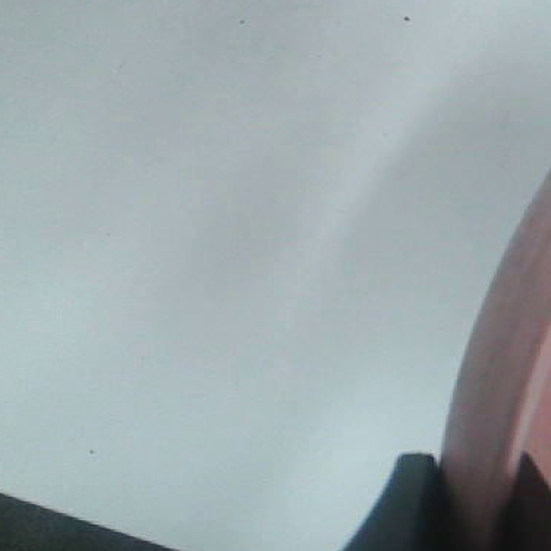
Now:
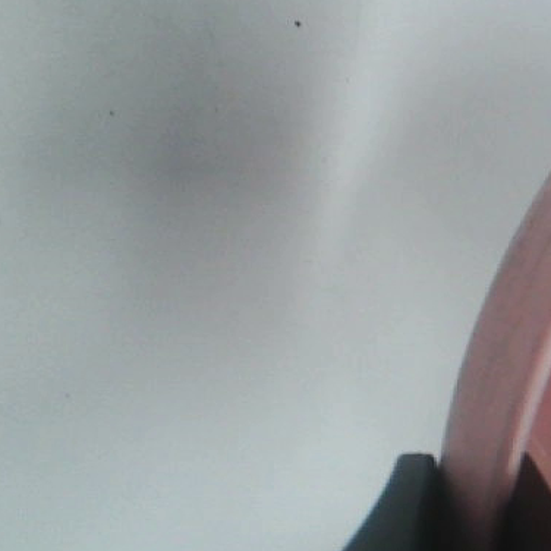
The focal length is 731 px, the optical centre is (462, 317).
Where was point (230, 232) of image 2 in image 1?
[279, 153]
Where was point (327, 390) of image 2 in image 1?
[313, 320]
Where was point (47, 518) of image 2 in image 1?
[46, 332]
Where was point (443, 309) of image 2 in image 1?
[430, 290]
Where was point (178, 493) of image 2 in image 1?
[159, 357]
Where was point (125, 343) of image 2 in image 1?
[164, 209]
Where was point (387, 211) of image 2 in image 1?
[409, 188]
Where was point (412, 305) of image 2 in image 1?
[405, 276]
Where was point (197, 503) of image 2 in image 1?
[172, 374]
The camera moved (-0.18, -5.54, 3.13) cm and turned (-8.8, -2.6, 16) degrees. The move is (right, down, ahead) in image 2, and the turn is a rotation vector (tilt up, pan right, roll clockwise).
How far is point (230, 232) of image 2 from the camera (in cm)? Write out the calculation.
In image 1: (279, 153)
Lens distortion: small
Without the rotation = (279, 153) rotated by (8.8, 2.6, -16) degrees = (252, 89)
Parallax in y = 89 - 232 = -143 px
Pixels from centre = 89 - 317 = -228 px
Depth = (focal length * move down - pixels from centre * move ahead) / parallax = (731 * (-5.54) - (-228) * 3.13) / (-143) = (-4049.74 - (-713.64)) / (-143) = -3336.1 / (-143) = 23.3 cm
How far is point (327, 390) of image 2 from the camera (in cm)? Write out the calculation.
In image 1: (313, 320)
Lens distortion: small
Without the rotation = (313, 320) rotated by (8.8, 2.6, -16) degrees = (337, 245)
Parallax in y = 245 - 390 = -145 px
Pixels from centre = 245 - 317 = -72 px
Depth = (focal length * move down - pixels from centre * move ahead) / parallax = (731 * (-5.54) - (-72) * 3.13) / (-145) = (-4049.74 - (-225.36)) / (-145) = -3824.38 / (-145) = 26.4 cm
